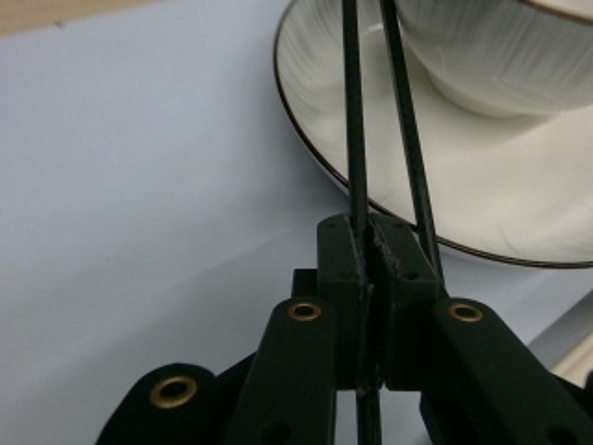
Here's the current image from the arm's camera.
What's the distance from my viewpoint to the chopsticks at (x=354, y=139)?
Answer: ~11.7 centimetres.
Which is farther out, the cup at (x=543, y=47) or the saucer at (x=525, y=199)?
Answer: The saucer.
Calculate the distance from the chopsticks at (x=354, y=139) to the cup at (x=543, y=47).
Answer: ~6.8 centimetres.
